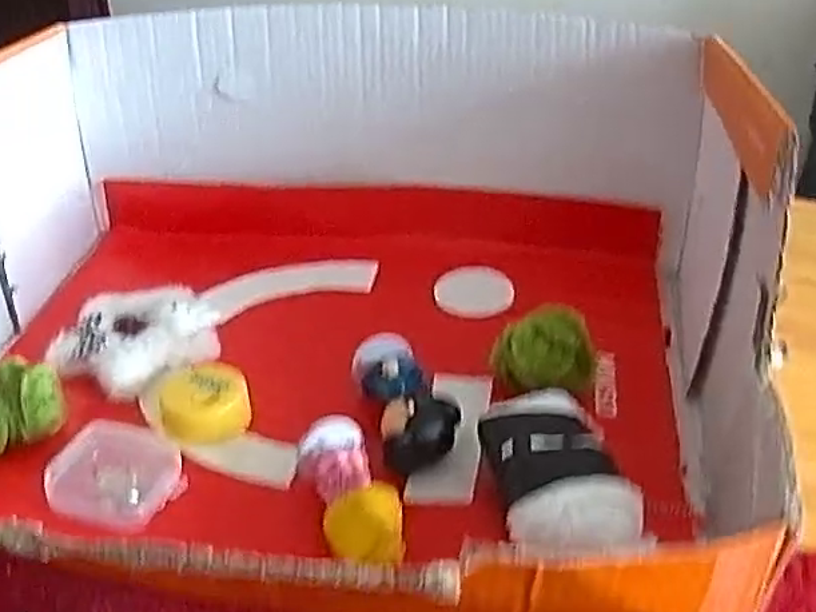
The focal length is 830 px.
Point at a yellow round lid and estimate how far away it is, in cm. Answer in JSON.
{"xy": [205, 404], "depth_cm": 26.2}
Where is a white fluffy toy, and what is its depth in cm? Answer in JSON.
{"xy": [135, 337], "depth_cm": 29.2}
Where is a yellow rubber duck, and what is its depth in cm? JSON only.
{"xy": [365, 520], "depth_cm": 20.8}
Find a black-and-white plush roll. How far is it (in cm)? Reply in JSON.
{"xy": [556, 471], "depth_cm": 20.8}
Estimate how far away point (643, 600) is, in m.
0.16
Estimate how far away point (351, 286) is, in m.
0.34
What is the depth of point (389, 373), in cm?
26.2
